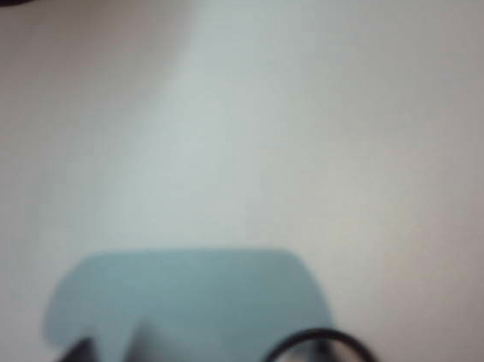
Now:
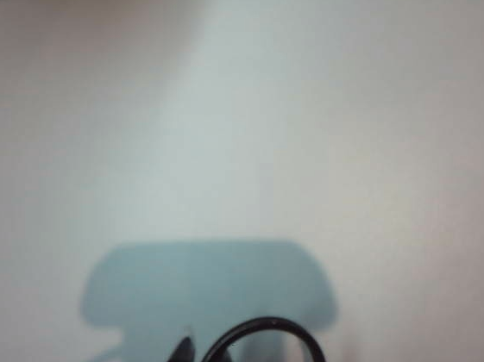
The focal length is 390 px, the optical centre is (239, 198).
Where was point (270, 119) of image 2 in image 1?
[265, 137]
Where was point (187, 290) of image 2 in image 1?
[171, 335]
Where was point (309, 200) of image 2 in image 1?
[311, 230]
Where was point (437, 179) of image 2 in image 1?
[457, 206]
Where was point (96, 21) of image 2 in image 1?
[67, 28]
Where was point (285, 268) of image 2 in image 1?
[284, 309]
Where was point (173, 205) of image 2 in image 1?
[155, 236]
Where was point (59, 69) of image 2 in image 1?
[26, 82]
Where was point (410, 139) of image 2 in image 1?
[424, 159]
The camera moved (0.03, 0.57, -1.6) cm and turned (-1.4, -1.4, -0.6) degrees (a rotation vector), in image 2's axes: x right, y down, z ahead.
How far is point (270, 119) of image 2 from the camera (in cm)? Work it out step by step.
Match in image 1: (265, 137)
Lens distortion: small
Without the rotation = (265, 137) rotated by (1.4, 1.4, 0.6) degrees = (275, 127)
Disparity in y = 127 − 119 = 8 px, too small to triangulate
Depth by eye ≈ 12.9 cm
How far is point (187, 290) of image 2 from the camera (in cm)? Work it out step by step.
Match in image 1: (171, 335)
Lens distortion: small
Without the rotation = (171, 335) rotated by (1.4, 1.4, 0.6) degrees = (180, 323)
Disparity in y = 323 − 290 = 33 px
Pixels from centre = 323 − 198 = 125 px
Depth = (focal length × move down − pixels from centre × move ahead) ÷ disparity = (390 × 0.57 − 125 × (-1.6)) ÷ 33 = (222.3 − (-200)) ÷ 33 = 422.3 ÷ 33 = 12.8 cm
